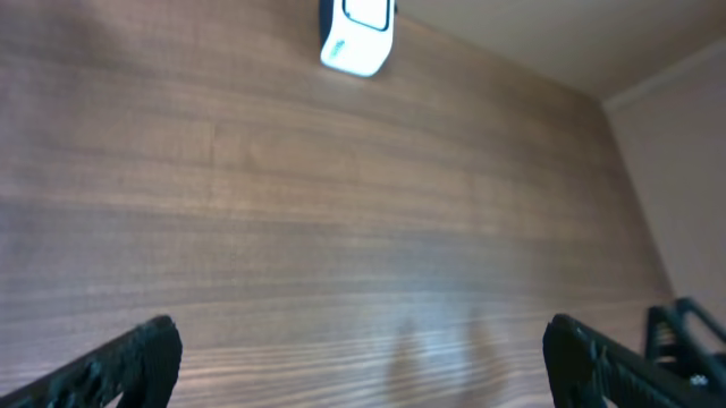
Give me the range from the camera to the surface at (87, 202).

I'd estimate 30.8cm.

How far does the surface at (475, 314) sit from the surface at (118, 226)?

Approximately 41.8cm.

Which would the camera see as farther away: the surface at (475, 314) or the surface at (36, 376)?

The surface at (475, 314) is further away.

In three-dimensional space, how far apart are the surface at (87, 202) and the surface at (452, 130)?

48.4cm or so.

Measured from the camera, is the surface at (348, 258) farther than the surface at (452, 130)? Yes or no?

No.

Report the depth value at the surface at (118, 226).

About 31.3cm.

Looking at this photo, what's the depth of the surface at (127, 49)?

The camera is 36.9cm from the surface at (127, 49).

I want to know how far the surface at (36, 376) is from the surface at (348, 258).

It's about 27.3cm.

